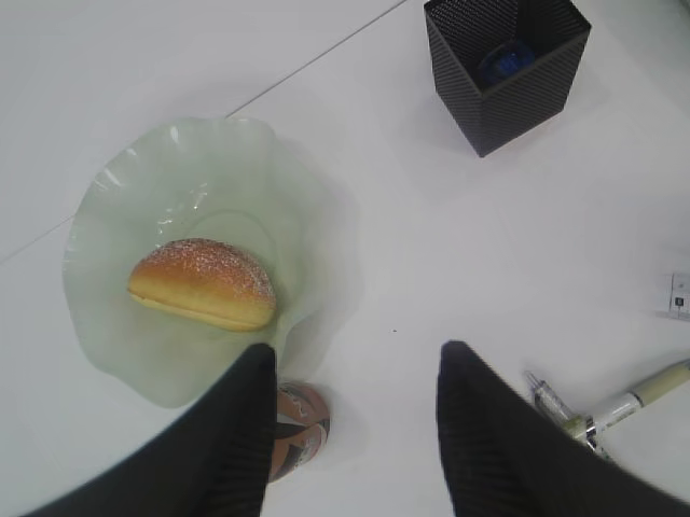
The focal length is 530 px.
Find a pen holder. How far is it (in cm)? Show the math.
Location: (494, 108)
Endpoints: (435, 78), (573, 78)
Size in pixels = 573 − 435 = 138 px
Actual size ≈ 9.4 cm
Depth = focal length × actual size / size in pixels = 530 × 9.4 / 138 = 36.1 cm
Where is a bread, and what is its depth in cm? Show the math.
Location: (207, 280)
Endpoints: (140, 262), (275, 300)
Size in pixels = √((275 − 140)² + (300 − 262)²) = 140 px
Actual size ≈ 10.4 cm
Depth = focal length × actual size / size in pixels = 530 × 10.4 / 140 = 39.4 cm
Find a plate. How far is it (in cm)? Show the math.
Location: (217, 178)
Endpoints: (71, 315), (320, 191)
Size in pixels = √((320 − 71)² + (315 − 191)²) = 278 px
Actual size ≈ 21.1 cm
Depth = focal length × actual size / size in pixels = 530 × 21.1 / 278 = 40.2 cm
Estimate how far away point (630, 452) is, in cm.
34.8
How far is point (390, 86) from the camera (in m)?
0.444
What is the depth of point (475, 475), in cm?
9.1
